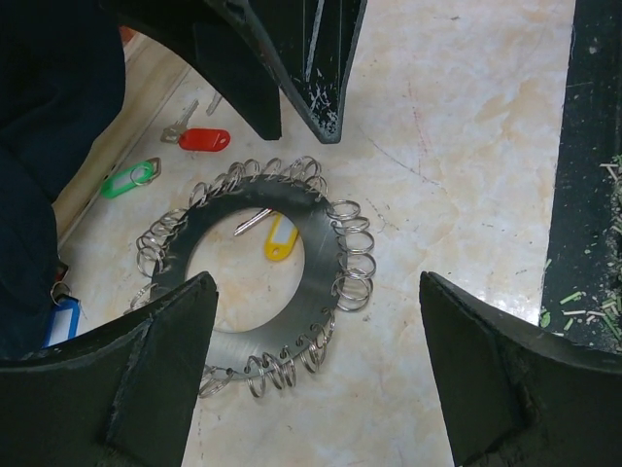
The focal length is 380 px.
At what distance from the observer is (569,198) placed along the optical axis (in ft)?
0.76

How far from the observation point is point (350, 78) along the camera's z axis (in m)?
0.31

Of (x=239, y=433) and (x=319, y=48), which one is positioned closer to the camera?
(x=319, y=48)

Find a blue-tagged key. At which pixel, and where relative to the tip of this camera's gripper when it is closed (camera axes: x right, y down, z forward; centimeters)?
(60, 321), offset (-18.3, 4.3, 11.8)

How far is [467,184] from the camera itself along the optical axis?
238 mm

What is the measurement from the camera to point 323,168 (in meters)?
0.27

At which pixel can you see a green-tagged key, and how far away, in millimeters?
[126, 179], 321 millimeters

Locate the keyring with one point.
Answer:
[321, 243]

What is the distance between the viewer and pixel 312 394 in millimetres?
204

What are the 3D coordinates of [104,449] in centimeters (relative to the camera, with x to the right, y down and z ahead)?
(-4.2, 4.2, 7.4)

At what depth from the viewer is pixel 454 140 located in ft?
0.84

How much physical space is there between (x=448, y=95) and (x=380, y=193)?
0.311ft

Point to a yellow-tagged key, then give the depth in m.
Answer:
(280, 236), 0.254 m

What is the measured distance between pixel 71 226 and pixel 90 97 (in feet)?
0.35

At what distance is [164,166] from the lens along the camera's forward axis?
12.64 inches

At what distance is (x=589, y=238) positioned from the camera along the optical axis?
0.22 metres

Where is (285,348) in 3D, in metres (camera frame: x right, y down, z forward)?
(-0.018, 0.065, 0.217)

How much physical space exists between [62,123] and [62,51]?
50 mm

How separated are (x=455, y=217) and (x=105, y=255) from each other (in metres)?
0.26

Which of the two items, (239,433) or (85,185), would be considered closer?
(239,433)

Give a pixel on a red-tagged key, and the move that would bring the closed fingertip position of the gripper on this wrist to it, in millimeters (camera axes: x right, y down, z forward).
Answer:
(204,139), offset (-95, -99, 170)

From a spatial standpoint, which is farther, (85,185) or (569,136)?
(85,185)
